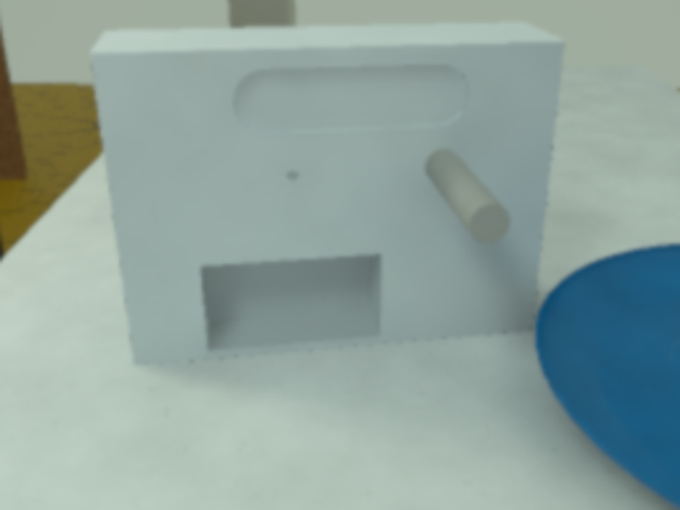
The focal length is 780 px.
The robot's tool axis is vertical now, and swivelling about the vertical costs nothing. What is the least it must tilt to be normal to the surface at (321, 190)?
90 deg

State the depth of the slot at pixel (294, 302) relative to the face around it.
3 centimeters

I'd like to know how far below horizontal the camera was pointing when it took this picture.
25 deg

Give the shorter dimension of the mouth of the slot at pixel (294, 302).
5 centimeters

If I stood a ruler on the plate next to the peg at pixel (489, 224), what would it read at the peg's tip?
7 centimeters

